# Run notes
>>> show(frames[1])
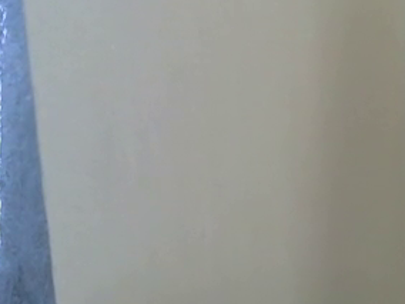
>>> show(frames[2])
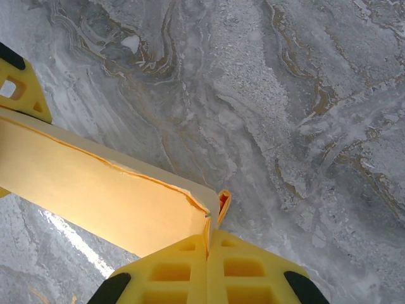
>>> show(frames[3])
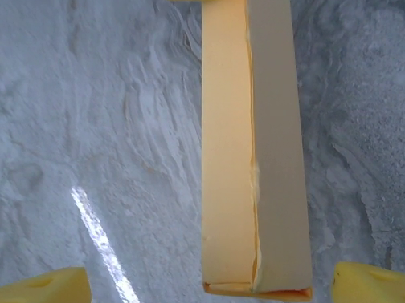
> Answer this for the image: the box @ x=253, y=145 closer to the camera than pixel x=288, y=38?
Yes
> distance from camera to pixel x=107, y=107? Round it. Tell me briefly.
Pixel x=107, y=107 is at a depth of 29 cm.
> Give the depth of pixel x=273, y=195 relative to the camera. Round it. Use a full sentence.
Relative to the camera, pixel x=273, y=195 sits at a depth of 12 cm.
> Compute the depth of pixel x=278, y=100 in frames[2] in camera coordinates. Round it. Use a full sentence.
The range from the camera to pixel x=278, y=100 in frames[2] is 23 cm.
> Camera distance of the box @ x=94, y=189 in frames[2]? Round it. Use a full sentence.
The camera's distance to the box @ x=94, y=189 in frames[2] comes out to 11 cm.
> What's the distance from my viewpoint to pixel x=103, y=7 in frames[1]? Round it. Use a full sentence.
Looking through the camera, pixel x=103, y=7 in frames[1] is about 6 cm away.
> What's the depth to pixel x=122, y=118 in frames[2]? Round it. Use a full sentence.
The camera is separated from pixel x=122, y=118 in frames[2] by 24 cm.
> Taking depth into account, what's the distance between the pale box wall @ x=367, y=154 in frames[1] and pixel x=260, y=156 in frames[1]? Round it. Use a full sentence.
A straight line from the pale box wall @ x=367, y=154 in frames[1] to pixel x=260, y=156 in frames[1] would be 1 cm long.
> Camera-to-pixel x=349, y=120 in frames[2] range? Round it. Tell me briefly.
The depth of pixel x=349, y=120 in frames[2] is 22 cm.
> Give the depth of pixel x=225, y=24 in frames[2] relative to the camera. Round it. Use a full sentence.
Seen from the camera, pixel x=225, y=24 in frames[2] lies at a depth of 25 cm.
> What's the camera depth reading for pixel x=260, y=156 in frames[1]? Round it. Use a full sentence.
Measured from the camera, pixel x=260, y=156 in frames[1] is 5 cm away.
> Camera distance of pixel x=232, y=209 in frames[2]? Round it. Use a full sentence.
The z-distance from the camera to pixel x=232, y=209 in frames[2] is 21 cm.
